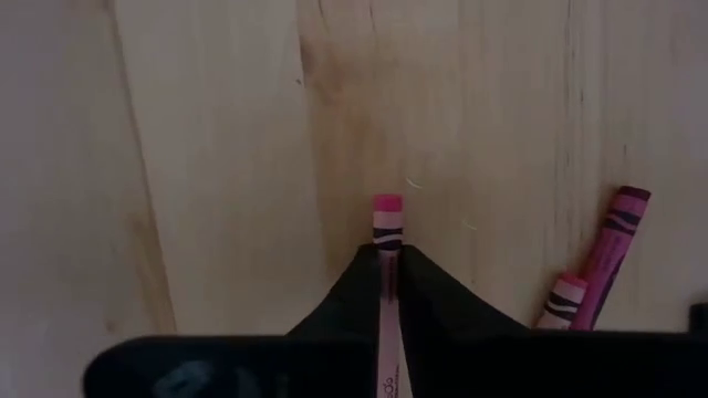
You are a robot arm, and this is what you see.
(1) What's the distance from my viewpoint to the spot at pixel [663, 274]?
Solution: Maybe 0.109 metres.
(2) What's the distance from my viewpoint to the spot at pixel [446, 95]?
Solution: Maybe 0.093 metres.
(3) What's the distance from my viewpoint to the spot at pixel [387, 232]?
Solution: Maybe 0.097 metres.
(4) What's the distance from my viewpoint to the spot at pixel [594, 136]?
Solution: Maybe 0.099 metres.
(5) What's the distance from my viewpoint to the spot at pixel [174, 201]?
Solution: Maybe 0.091 metres.
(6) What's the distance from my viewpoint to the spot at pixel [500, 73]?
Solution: Maybe 0.093 metres.
